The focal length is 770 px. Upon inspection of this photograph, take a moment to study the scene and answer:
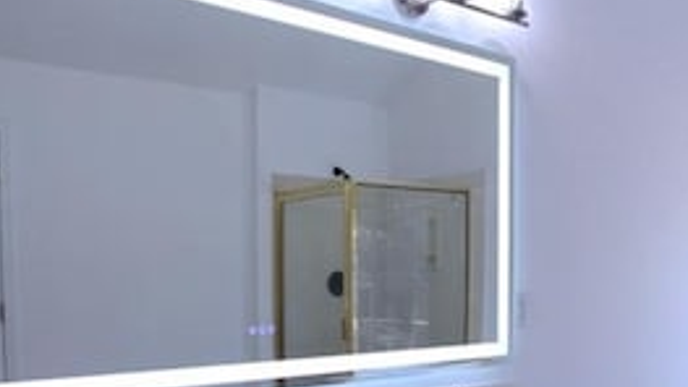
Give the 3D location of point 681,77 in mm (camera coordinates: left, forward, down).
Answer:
(-1412, 3097, -495)

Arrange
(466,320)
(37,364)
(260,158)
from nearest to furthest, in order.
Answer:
(37,364) → (260,158) → (466,320)

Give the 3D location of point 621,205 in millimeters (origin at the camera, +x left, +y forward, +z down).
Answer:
(-1056, 2802, 37)

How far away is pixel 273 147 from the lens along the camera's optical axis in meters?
2.03

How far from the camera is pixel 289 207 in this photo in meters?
2.04

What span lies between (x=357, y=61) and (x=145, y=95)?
593 millimetres

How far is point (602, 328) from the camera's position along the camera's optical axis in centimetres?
269

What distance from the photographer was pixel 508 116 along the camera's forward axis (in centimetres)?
250

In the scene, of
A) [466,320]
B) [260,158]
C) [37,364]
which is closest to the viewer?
[37,364]

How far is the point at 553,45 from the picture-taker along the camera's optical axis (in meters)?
2.65

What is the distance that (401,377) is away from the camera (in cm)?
220

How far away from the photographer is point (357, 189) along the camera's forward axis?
219 cm

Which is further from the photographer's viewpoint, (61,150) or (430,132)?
(430,132)

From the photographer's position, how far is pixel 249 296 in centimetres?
195

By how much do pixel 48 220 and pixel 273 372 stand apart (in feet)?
2.01

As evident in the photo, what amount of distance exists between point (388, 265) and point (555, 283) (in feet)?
2.28

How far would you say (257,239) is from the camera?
1.97 m

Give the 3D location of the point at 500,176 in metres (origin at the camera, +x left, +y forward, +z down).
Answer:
(-0.52, 2.48, -0.06)

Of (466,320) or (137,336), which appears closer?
(137,336)

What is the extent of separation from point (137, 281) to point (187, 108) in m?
0.42

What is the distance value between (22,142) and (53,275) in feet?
0.89

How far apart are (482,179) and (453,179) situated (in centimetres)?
11
